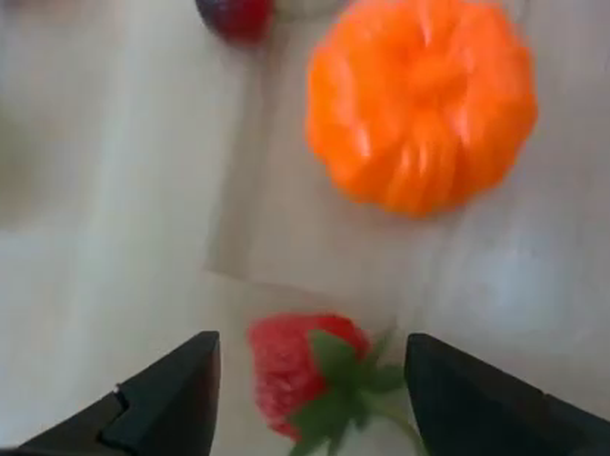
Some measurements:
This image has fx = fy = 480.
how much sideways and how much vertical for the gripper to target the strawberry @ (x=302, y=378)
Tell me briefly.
The move is 0.3 centimeters to the left and 0.5 centimeters down.
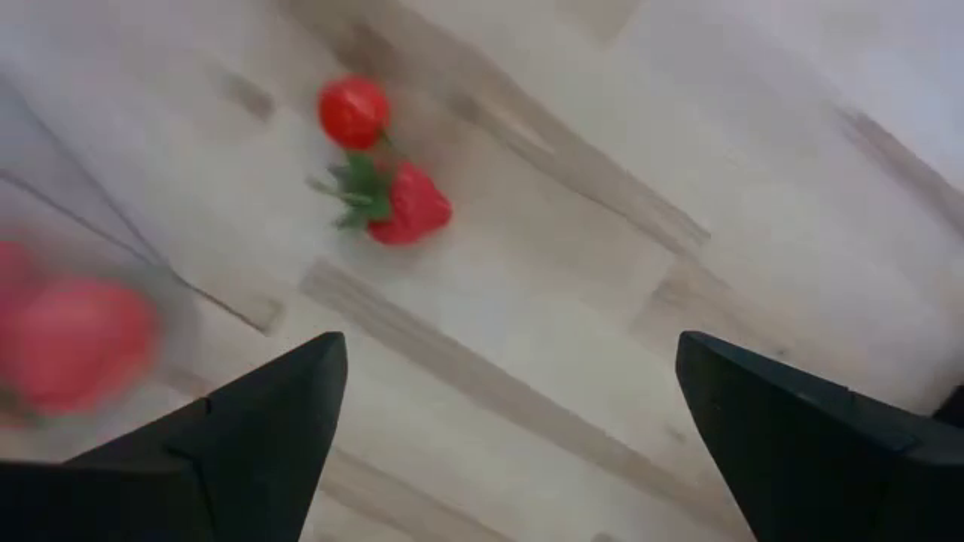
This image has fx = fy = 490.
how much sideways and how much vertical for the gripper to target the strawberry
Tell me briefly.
The move is 3.6 centimeters to the left and 1.5 centimeters up.
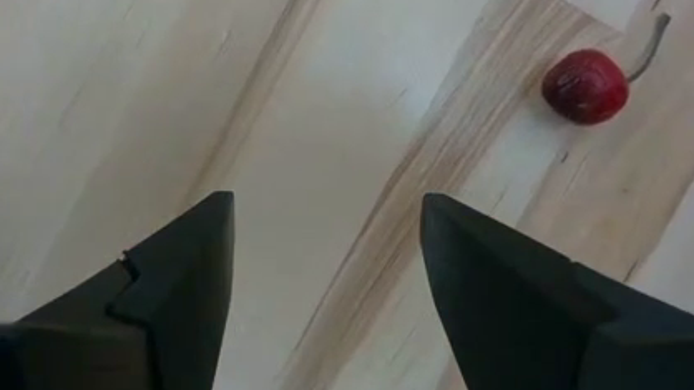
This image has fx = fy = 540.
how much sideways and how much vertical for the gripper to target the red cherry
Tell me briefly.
The move is 8.0 centimeters to the right and 1.2 centimeters up.
